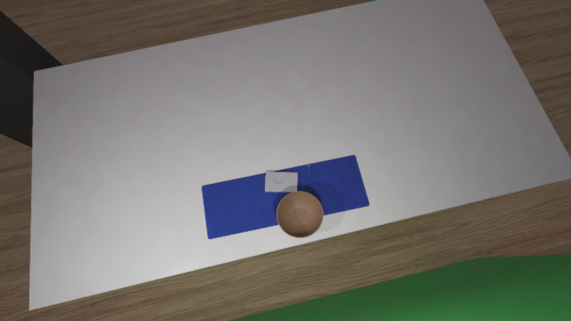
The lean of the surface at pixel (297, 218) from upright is 90 degrees.
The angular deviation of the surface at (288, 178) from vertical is 89 degrees.
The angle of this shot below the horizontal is 72 degrees.
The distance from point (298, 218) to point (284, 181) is 14.5 centimetres.
